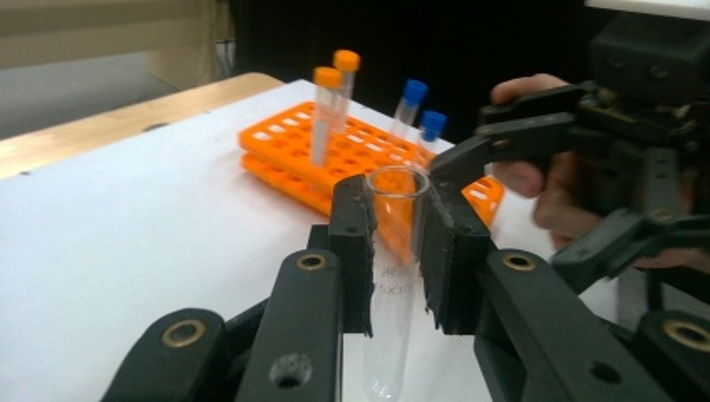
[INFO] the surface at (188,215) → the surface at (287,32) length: 1.230 m
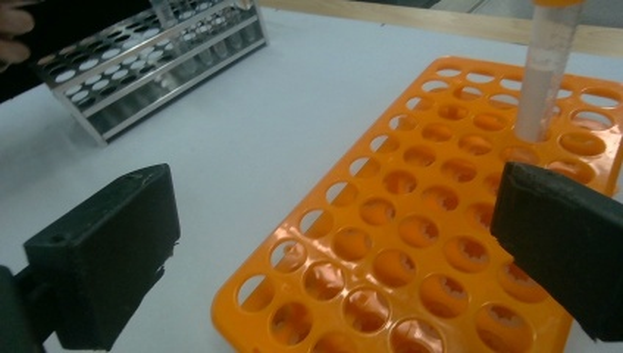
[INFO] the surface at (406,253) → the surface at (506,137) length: 0.093 m
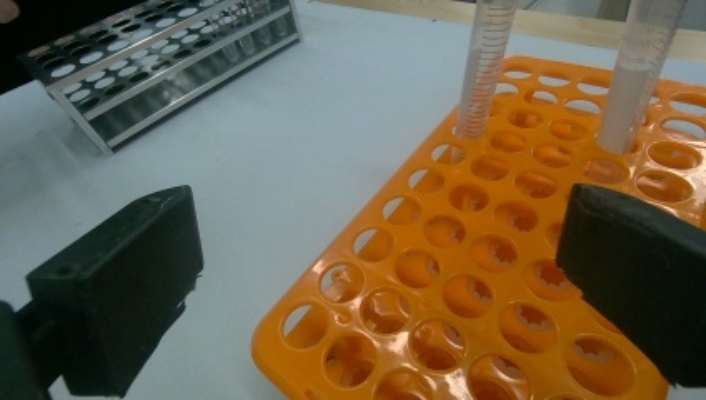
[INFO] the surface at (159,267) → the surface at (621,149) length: 0.196 m
